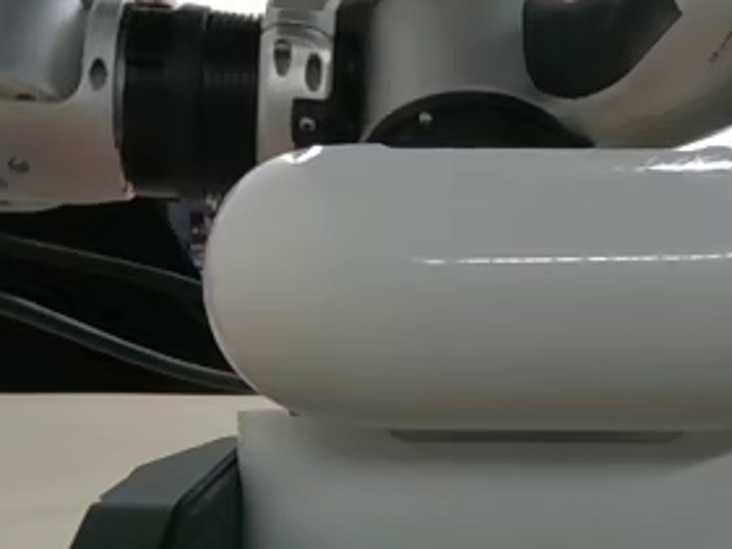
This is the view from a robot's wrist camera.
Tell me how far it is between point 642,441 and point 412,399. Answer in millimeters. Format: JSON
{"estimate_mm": 20}
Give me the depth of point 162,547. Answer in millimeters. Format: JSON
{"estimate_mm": 73}
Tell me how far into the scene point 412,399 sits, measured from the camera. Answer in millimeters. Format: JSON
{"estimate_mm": 79}
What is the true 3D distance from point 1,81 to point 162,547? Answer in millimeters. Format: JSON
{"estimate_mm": 238}
